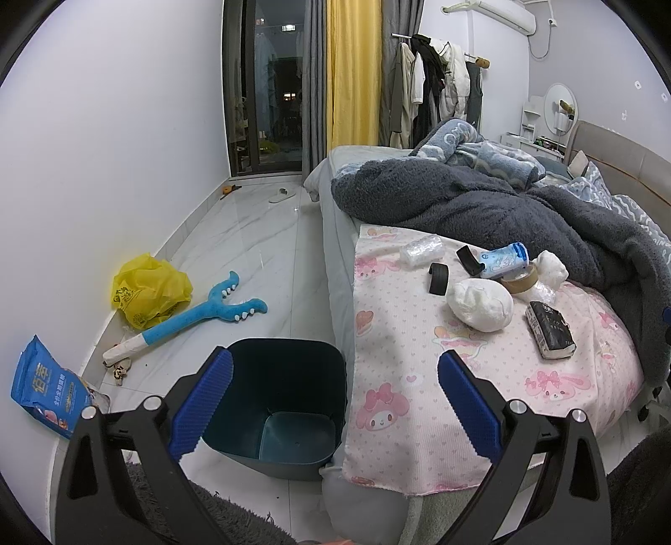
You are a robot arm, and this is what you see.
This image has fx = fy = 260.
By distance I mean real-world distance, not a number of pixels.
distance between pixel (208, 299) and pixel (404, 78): 185 cm.
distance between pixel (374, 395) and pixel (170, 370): 73 cm.
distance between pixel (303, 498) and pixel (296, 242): 113 cm.
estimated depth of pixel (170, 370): 67 cm.
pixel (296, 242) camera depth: 131 cm.
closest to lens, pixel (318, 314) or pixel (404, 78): Pixel (318, 314).
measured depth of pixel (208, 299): 91 cm.
